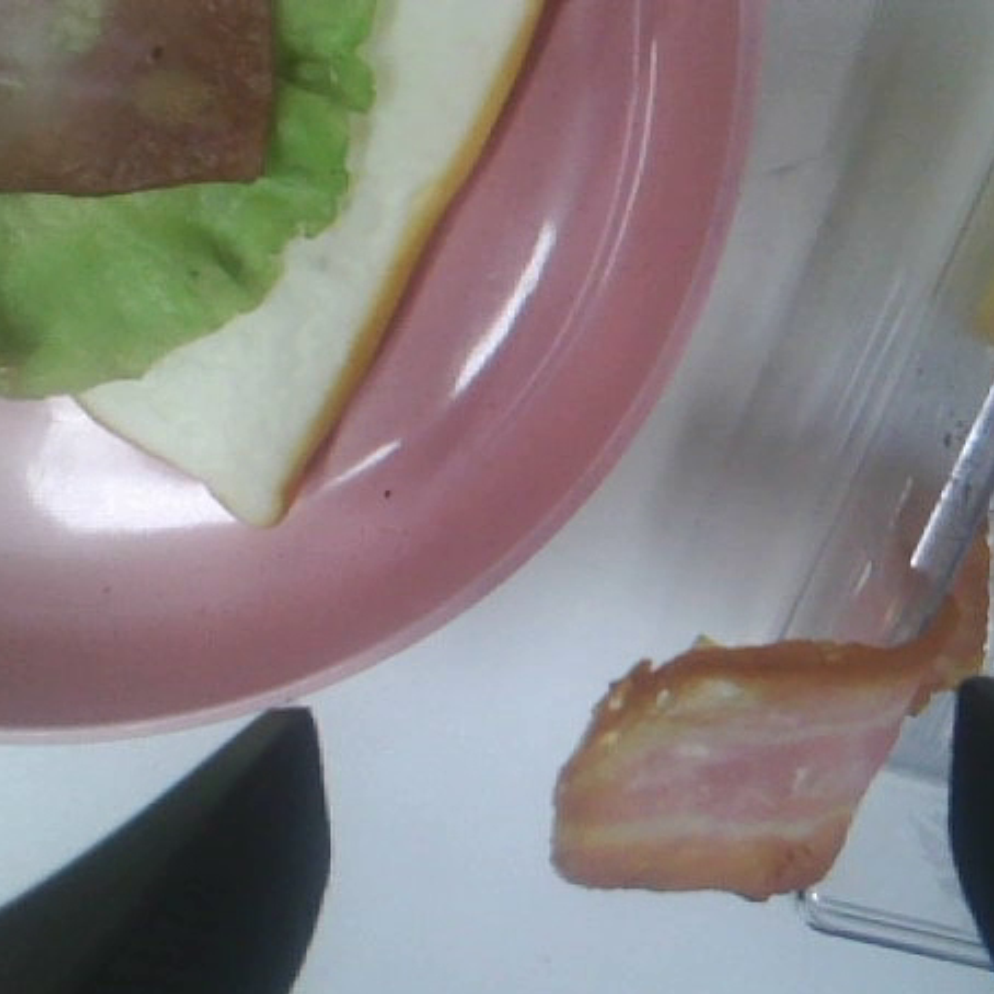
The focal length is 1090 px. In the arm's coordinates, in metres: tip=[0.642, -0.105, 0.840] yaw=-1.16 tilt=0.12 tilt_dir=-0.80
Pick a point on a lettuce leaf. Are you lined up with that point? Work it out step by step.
Lettuce leaf: pixel (55, 294)
Going straight down, the gripper lands at: (599, 668)
Gap right in the picture ≈ -0.073 m
Gap up in the picture ≈ 0.042 m
Picture right, in the arm's axes = (cos(yaw), sin(yaw)) = (cos(-1.16), sin(-1.16)) = (0.399, -0.917)
Picture up, in the arm's axes = (-sin(yaw), cos(yaw)) = (0.917, 0.399)
Move = gap right * picture right + gap up * picture up = -0.073 * (0.399, -0.917) + 0.042 * (0.917, 0.399) = (0.009, 0.084) m
Goal = tip + move = (0.642, -0.105) + (0.009, 0.084) = (0.651, -0.021) m
Length of the move = sqrt(0.009^2 + 0.084^2) = 0.084 m
Lined up (within 0.02 m)? 0.084 >= 0.02, so no
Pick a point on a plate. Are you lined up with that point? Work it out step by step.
Plate: pixel (99, 600)
Going straight down, the gripper lands at: (599, 668)
Gap right in the picture ≈ -0.080 m
Gap up in the picture ≈ -0.012 m (measured parallel to the ground, though from here the point appears above the landing spot)
Picture right, in the arm's axes = (cos(yaw), sin(yaw)) = (cos(-1.16), sin(-1.16)) = (0.399, -0.917)
Picture up, in the arm's axes = (-sin(yaw), cos(yaw)) = (0.917, 0.399)
Move = gap right * picture right + gap up * picture up = -0.080 * (0.399, -0.917) + (-0.012) * (0.917, 0.399) = (-0.043, 0.069) m
Goal = tip + move = (0.642, -0.105) + (-0.043, 0.069) = (0.599, -0.036) m
Length of the move = sqrt((-0.043)^2 + 0.069^2) = 0.081 m
Lined up (within 0.02 m)? 0.081 >= 0.02, so no
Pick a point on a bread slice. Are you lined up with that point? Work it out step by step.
Bread slice: pixel (239, 406)
Going straight down, the gripper lands at: (599, 668)
Gap right in the picture ≈ -0.051 m
Gap up in the picture ≈ 0.024 m
Picture right, in the arm's axes = (cos(yaw), sin(yaw)) = (cos(-1.16), sin(-1.16)) = (0.399, -0.917)
Picture up, in the arm's axes = (-sin(yaw), cos(yaw)) = (0.917, 0.399)
Move = gap right * picture right + gap up * picture up = -0.051 * (0.399, -0.917) + 0.024 * (0.917, 0.399) = (0.002, 0.056) m
Goal = tip + move = (0.642, -0.105) + (0.002, 0.056) = (0.644, -0.049) m
Length of the move = sqrt(0.002^2 + 0.056^2) = 0.056 m
Lined up (within 0.02 m)? 0.056 >= 0.02, so no
